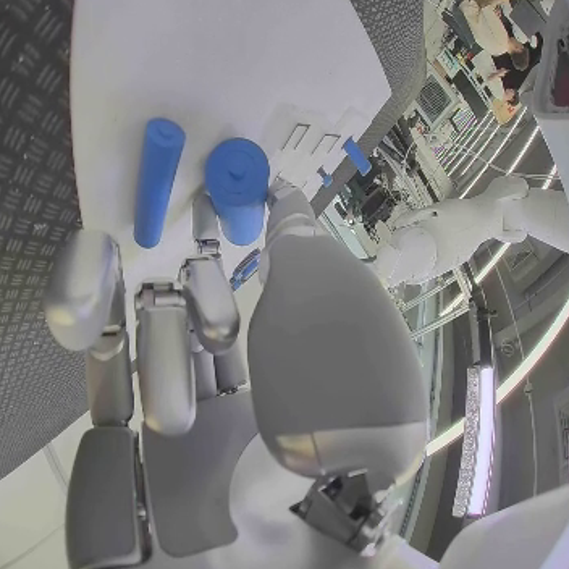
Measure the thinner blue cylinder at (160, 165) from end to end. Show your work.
Actual span ≈ 4.7 cm
Edges: (148, 248), (167, 120)
Span in the image = √((167 − 148)² + (248 − 120)²) = 129 px
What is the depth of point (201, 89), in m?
0.073
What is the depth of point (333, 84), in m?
0.133
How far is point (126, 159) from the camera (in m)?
0.071
